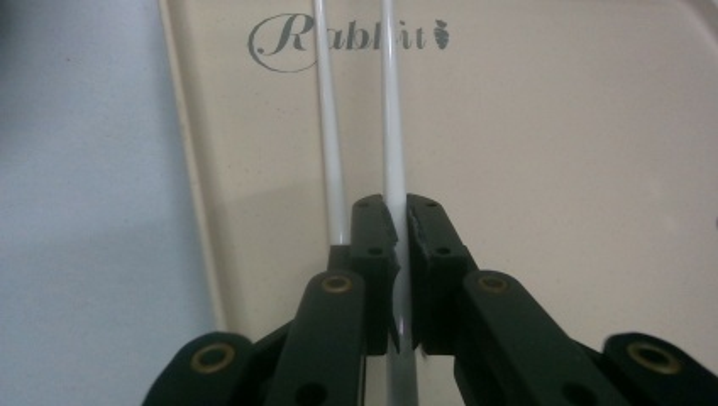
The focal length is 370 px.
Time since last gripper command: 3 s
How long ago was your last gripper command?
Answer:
3 seconds ago
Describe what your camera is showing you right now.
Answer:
My dark gripper is reaching over a cream tray with the word "Rabbit" printed on it, with one thin white stick between the jaws and another beside it.
Which of the two, the point at 95,296 or the point at 485,129, is further from the camera?
Answer:
point at 485,129
The point at 246,367 is how far from the camera? (Unit: metres) No need to be exact.
Answer:
0.06
Distance of the tray at 551,170 from camera < 0.08 m?
Answer:
No
When you look at this picture and think about how far things are from the camera, which would you say is nearer, the point at 22,144 or the point at 644,82?
Answer:
point at 22,144
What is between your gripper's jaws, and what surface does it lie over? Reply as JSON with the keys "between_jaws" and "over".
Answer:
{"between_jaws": "white stick", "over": "cream tray"}
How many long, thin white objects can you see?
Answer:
I can see two long, thin white objects.
